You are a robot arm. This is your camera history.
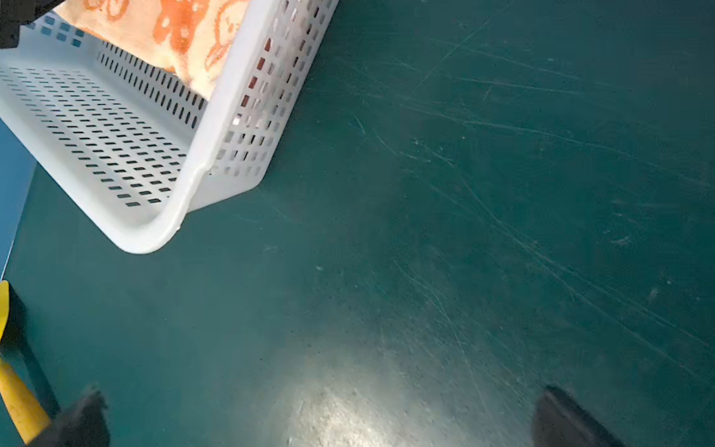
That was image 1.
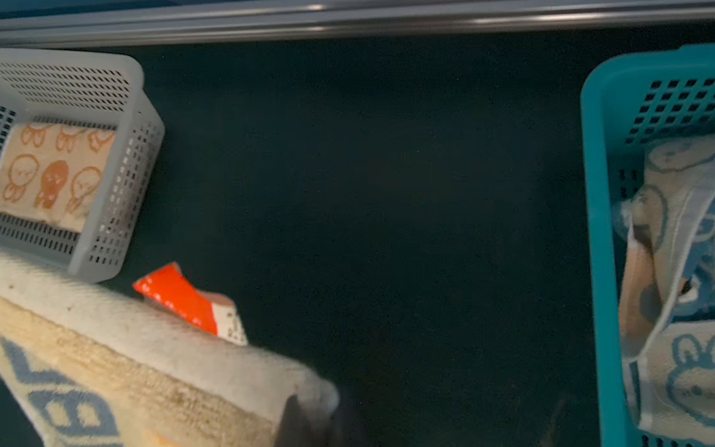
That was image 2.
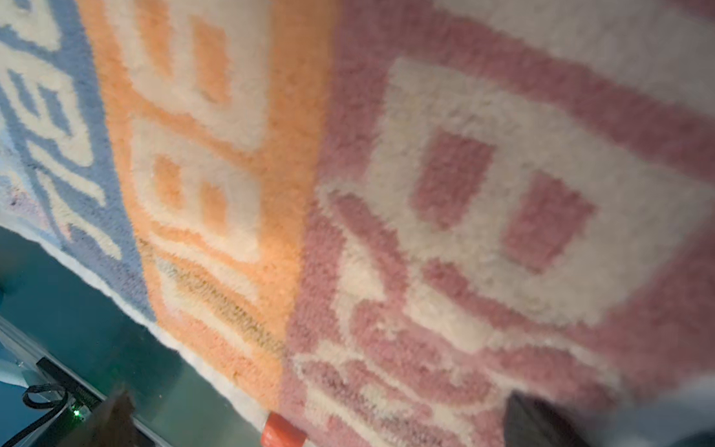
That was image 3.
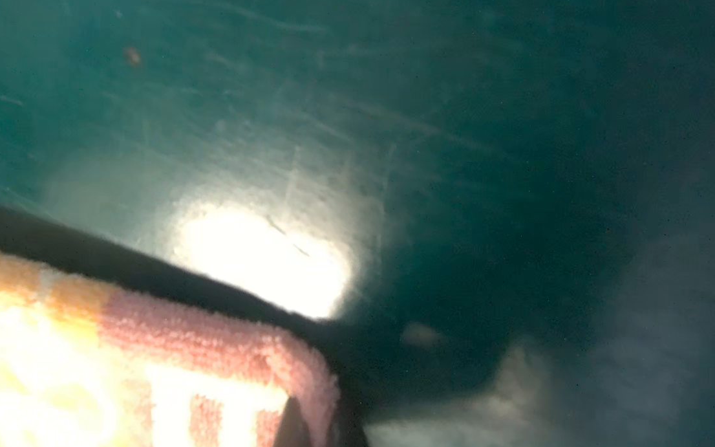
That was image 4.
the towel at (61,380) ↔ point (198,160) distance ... 69 mm
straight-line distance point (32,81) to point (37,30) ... 11 mm
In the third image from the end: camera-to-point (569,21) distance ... 411 mm
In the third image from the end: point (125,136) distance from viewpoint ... 432 mm
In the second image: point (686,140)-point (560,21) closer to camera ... Point (686,140)
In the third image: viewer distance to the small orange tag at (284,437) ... 171 mm
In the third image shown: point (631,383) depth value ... 82 mm
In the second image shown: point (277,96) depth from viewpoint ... 517 mm
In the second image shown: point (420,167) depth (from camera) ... 460 mm
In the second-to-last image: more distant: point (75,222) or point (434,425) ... Point (75,222)
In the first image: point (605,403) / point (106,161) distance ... 308 mm
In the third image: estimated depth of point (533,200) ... 68 mm
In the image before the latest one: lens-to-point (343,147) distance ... 77 mm
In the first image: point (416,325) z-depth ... 263 mm
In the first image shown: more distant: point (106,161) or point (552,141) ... Point (106,161)
